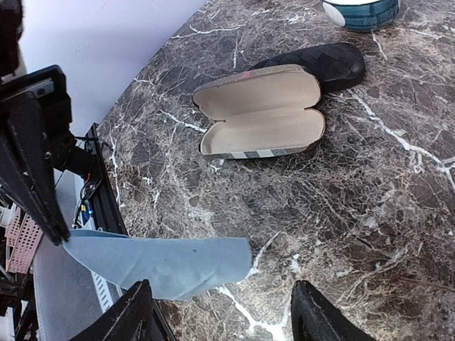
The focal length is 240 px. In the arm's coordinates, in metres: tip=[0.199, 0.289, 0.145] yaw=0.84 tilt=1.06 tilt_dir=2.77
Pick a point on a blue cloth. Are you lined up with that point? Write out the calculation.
Blue cloth: pixel (182, 268)
Where the gripper would land if lowered vertically: (303, 290)
Error right in the picture ≈ -0.054 m
Error up in the picture ≈ 0.018 m
Picture right, in the arm's axes = (cos(yaw), sin(yaw)) = (cos(0.84), sin(0.84)) = (0.667, 0.745)
Picture up, in the arm's axes = (-sin(yaw), cos(yaw)) = (-0.745, 0.667)
Move = error right × picture right + error up × picture up = -0.054 × (0.667, 0.745) + 0.018 × (-0.745, 0.667) = (-0.049, -0.028) m
Target = tip + move = (0.199, 0.289) + (-0.049, -0.028) = (0.150, 0.261) m
Distance to move = √((-0.049)² + (-0.028)²) = 0.056 m
Lined up (within 0.02 m)? 0.056 ≥ 0.02, so no
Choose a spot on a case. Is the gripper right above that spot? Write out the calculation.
Case: pixel (259, 106)
Where the gripper would land if lowered vertically: (303, 290)
Error right in the picture ≈ -0.016 m
Error up in the picture ≈ 0.203 m
Picture right, in the arm's axes = (cos(yaw), sin(yaw)) = (cos(0.84), sin(0.84)) = (0.667, 0.745)
Picture up, in the arm's axes = (-sin(yaw), cos(yaw)) = (-0.745, 0.667)
Move = error right × picture right + error up × picture up = -0.016 × (0.667, 0.745) + 0.203 × (-0.745, 0.667) = (-0.162, 0.123) m
Target = tip + move = (0.199, 0.289) + (-0.162, 0.123) = (0.037, 0.412) m
Distance to move = √((-0.162)² + 0.123²) = 0.203 m
Lined up (within 0.02 m)? 0.203 ≥ 0.02, so no
